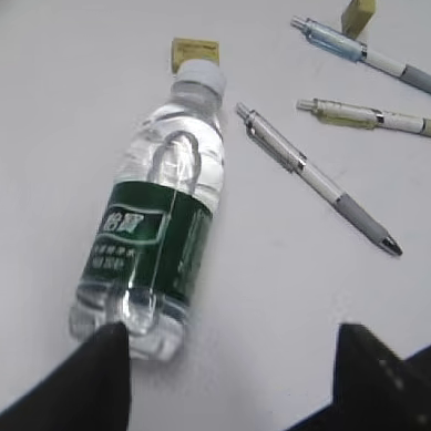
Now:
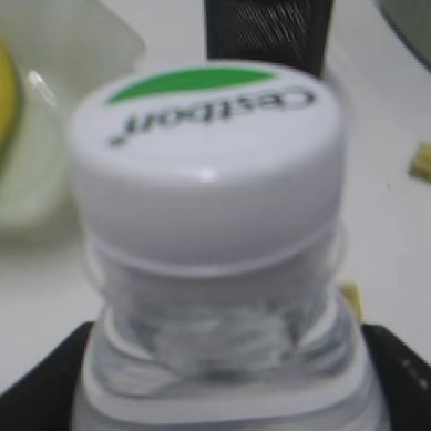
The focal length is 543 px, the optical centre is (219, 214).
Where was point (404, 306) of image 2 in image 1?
[253, 64]
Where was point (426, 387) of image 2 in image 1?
on the gripper
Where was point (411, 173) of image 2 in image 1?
out of view
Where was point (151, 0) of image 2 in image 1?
out of view
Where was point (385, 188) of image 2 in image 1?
out of view
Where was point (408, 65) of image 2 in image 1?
out of view
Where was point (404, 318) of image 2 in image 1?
[252, 72]
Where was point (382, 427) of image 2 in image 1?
on the gripper
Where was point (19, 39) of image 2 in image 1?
out of view
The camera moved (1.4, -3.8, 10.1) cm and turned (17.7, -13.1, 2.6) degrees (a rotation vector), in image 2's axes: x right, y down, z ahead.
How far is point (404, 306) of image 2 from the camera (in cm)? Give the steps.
Match in image 1: (253, 64)
Lens distortion: small
Corrected for the turn = (253, 64) rotated by (-17.7, 13.1, -2.6) degrees = (376, 229)
Parallax in y = 229 - 306 = -77 px
Pixels from centre = 229 - 214 = 15 px
Depth = (focal length * move down - pixels from centre * move ahead) / parallax = (543 * (-3.8) - 15 * 10.1) / (-77) = (-2063.4 - 151.5) / (-77) = -2214.9 / (-77) = 28.8 cm
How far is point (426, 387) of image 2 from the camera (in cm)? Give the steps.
Match in image 1: it moves with the camera, so can't triangulate
Depth: about 8.9 cm
